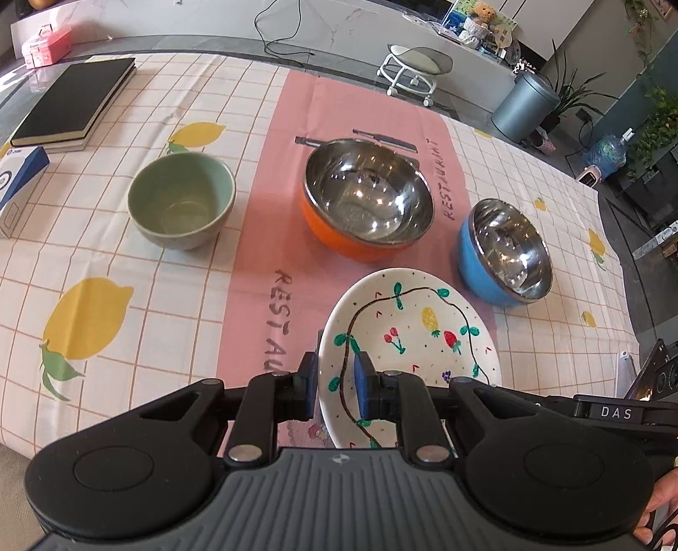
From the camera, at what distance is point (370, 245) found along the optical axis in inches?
10.21

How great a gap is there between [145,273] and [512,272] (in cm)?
38.9

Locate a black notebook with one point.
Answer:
(75,103)

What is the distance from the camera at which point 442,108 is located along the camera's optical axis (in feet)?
4.616

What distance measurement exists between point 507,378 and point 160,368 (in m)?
0.358

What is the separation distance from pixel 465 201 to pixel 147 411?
455mm

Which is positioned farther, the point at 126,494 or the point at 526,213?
the point at 526,213

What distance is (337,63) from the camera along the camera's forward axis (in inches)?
52.37

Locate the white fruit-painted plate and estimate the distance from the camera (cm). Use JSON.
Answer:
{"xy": [407, 341], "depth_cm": 19.0}

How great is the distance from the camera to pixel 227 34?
3.967ft

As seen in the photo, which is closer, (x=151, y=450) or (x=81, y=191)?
(x=151, y=450)

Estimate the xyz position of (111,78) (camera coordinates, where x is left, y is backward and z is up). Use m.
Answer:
(0.345, -0.322, 0.303)

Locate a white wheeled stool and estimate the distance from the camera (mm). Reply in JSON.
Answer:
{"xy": [414, 70], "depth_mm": 1185}

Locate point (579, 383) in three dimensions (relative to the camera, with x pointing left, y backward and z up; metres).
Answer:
(-0.357, -0.354, -0.156)

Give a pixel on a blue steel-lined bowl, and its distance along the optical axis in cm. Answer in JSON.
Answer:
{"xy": [504, 251], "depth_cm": 34.5}

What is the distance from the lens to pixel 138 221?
23.0cm

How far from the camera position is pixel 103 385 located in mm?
200

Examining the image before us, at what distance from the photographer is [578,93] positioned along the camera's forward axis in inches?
53.29

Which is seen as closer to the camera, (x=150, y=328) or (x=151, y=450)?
(x=151, y=450)

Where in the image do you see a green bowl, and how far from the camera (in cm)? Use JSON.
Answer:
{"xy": [181, 206], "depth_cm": 28.3}

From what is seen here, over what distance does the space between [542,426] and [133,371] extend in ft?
0.893

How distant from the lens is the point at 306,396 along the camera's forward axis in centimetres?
9.9

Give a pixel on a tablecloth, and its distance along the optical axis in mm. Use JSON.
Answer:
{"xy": [137, 255], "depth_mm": 258}
